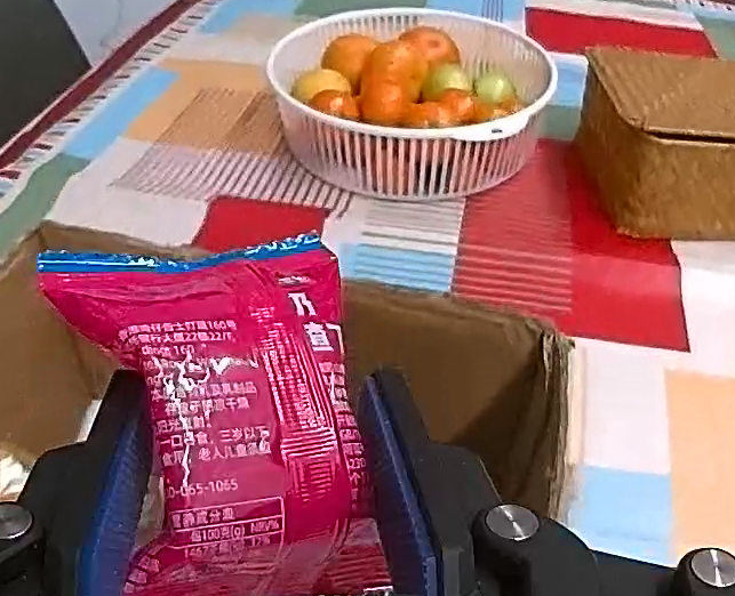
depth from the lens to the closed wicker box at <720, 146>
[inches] Roughly 18.6 in.
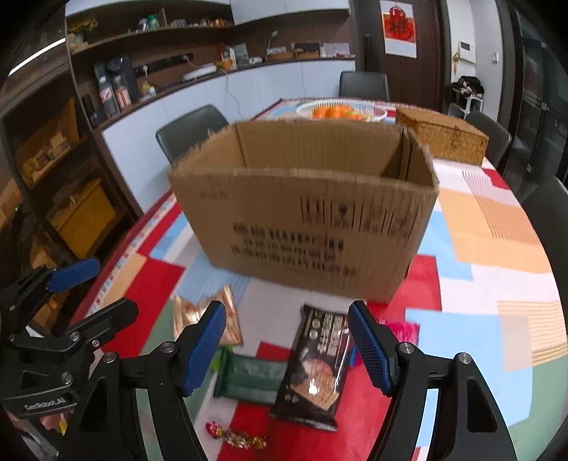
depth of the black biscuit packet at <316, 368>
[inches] Roughly 6.8 in.
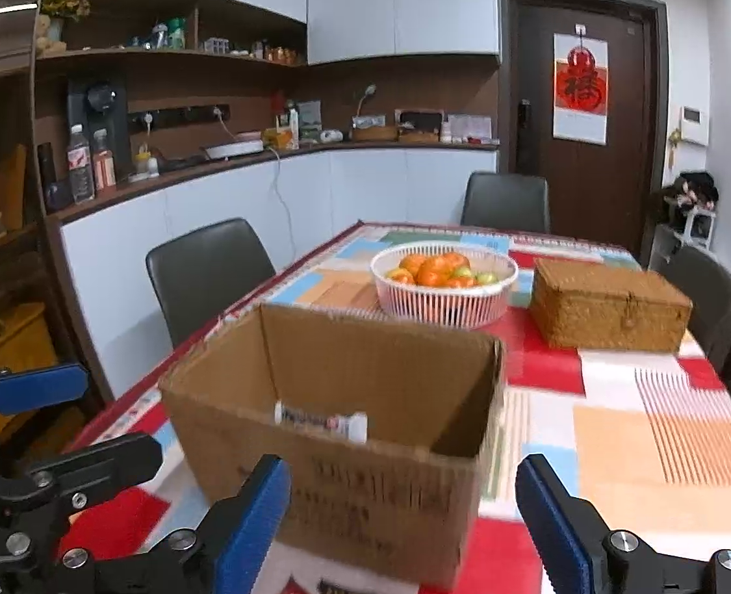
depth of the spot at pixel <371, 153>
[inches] Roughly 80.5 in.
